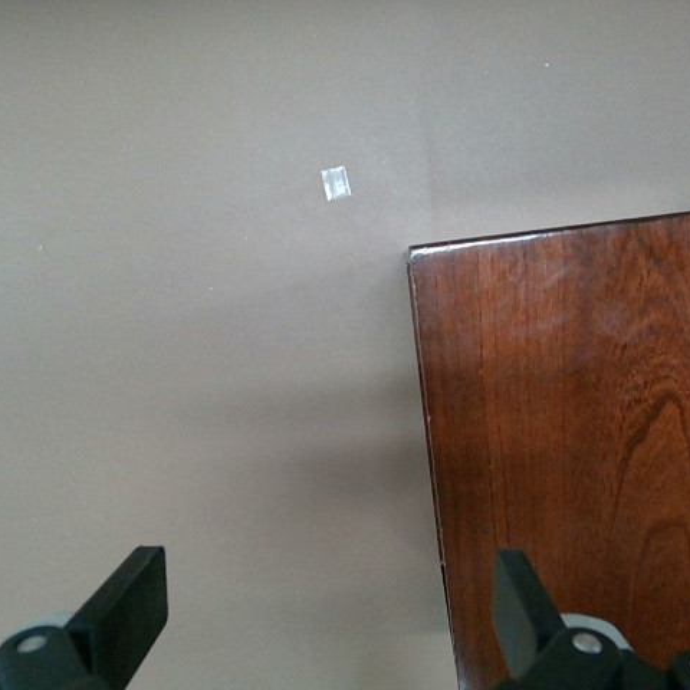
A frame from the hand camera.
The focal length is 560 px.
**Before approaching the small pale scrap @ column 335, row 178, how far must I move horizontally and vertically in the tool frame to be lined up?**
2.1 cm to the left, 19.7 cm up

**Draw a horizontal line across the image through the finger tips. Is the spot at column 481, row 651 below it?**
yes

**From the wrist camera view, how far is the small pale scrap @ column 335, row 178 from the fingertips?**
approx. 44.8 cm

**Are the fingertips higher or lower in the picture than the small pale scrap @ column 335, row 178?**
lower

